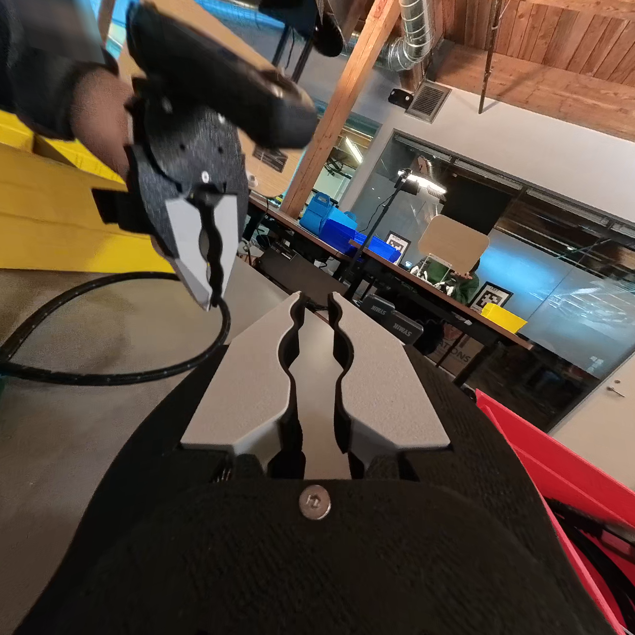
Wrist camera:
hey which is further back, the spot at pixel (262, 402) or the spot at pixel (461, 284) the spot at pixel (461, 284)
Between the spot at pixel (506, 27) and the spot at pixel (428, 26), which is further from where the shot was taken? the spot at pixel (506, 27)
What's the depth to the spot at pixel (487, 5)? about 265 centimetres
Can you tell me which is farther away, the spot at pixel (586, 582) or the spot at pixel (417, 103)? the spot at pixel (417, 103)
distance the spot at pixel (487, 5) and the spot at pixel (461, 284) about 292 centimetres
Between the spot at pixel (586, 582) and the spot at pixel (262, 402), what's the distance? about 14 centimetres
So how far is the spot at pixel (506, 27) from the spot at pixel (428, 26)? about 117 centimetres
